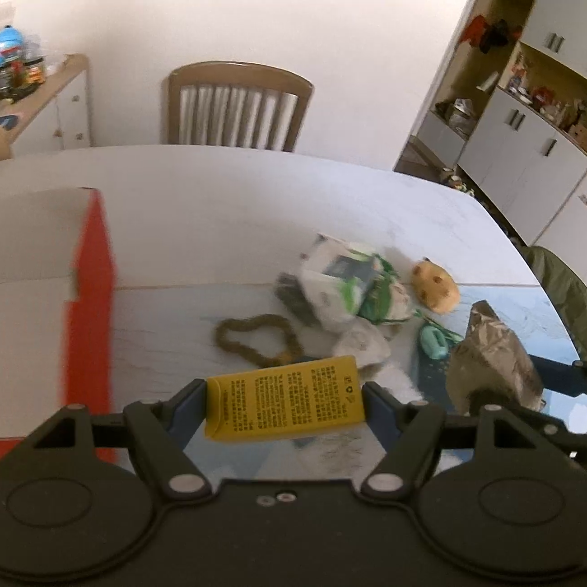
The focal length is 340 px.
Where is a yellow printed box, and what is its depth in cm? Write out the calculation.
Position in the image: (283, 398)
Endpoints: (275, 367), (287, 438)
Span in pixels = √((287 - 275)² + (438 - 367)²) = 72 px
Actual span ≈ 3.1 cm
Depth = focal length · actual span / span in pixels = 340 · 3.1 / 72 = 14.6 cm
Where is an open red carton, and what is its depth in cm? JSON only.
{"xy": [89, 294], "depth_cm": 21.8}
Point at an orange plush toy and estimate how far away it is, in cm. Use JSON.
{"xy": [435, 286], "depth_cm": 37.0}
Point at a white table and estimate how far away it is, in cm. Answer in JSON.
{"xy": [227, 190], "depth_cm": 44.5}
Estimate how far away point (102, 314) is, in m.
0.257
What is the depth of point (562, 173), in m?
1.427
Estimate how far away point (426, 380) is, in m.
0.333
